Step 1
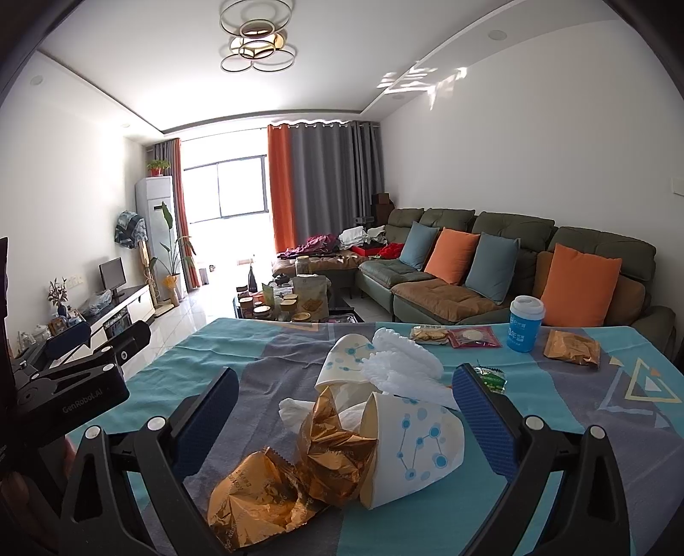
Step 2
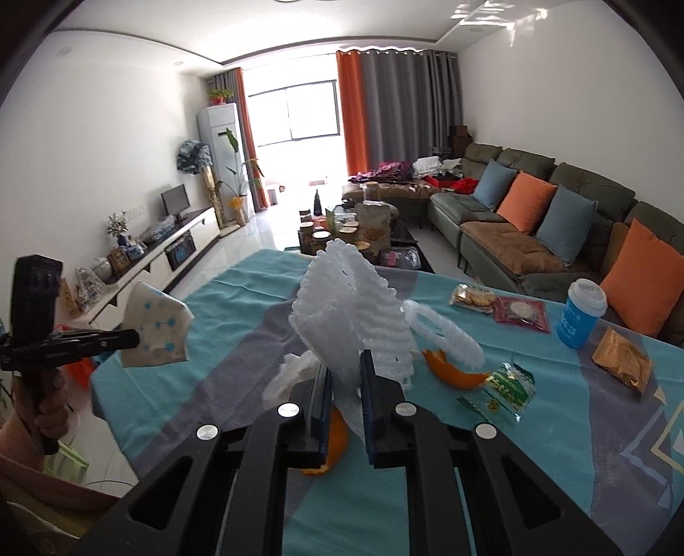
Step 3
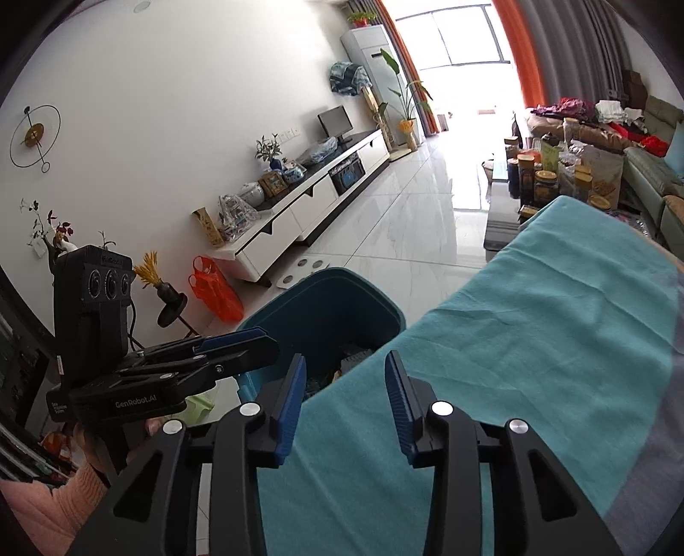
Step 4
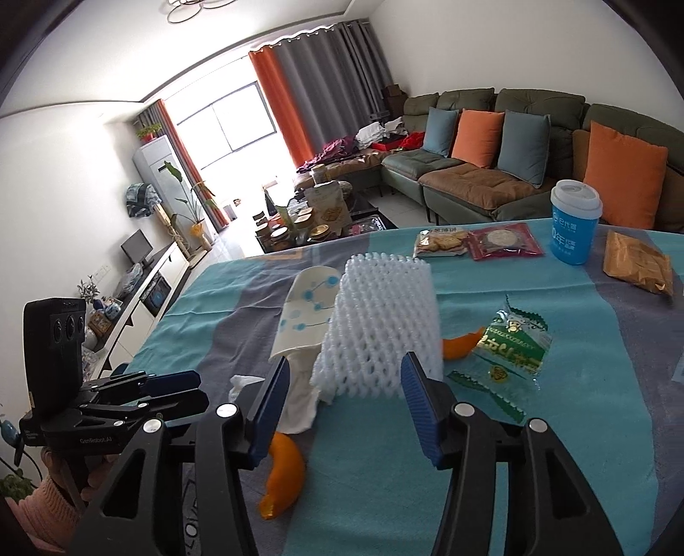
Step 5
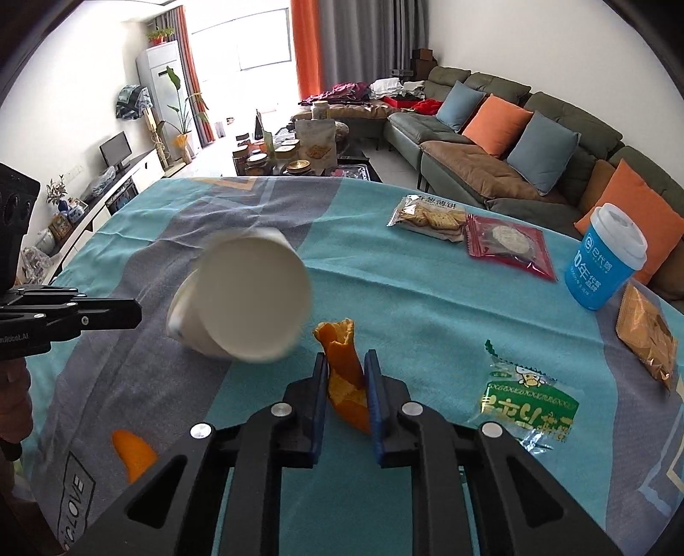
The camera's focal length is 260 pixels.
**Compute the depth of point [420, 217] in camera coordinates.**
0.20 metres.

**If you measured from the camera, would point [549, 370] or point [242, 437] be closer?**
Point [242, 437].

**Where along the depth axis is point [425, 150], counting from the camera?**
1.29 metres.

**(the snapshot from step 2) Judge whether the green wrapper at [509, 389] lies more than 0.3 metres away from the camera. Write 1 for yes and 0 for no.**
0

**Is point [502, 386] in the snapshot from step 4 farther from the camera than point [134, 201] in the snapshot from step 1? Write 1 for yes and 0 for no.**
0

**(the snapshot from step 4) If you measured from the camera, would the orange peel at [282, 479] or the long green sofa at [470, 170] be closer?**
The orange peel.

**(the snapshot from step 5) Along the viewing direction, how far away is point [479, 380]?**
0.12 metres.

